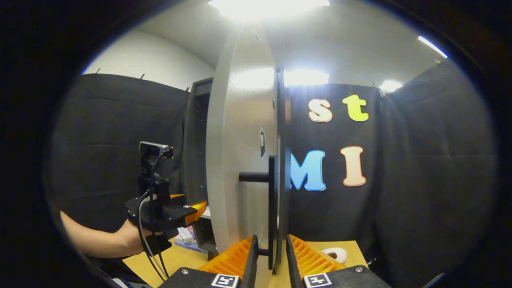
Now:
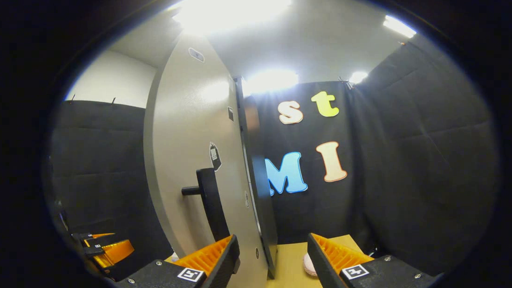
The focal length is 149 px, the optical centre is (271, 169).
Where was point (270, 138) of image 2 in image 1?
[297, 132]
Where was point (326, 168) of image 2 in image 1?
[347, 172]
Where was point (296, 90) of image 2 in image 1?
[328, 89]
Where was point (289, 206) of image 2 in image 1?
[303, 203]
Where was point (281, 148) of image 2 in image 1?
[306, 145]
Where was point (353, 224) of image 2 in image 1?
[361, 231]
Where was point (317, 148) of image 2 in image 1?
[342, 150]
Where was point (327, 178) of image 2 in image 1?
[346, 181]
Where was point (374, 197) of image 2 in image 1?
[386, 208]
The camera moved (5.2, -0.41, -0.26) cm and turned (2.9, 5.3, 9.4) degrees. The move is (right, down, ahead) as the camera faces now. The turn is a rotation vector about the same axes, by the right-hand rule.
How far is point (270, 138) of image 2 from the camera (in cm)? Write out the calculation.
In image 1: (297, 132)
Lens distortion: too large to triangulate
Depth ~ 104.1 cm
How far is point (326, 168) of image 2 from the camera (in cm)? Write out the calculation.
In image 1: (347, 172)
Lens distortion: too large to triangulate
Depth ~ 93.9 cm
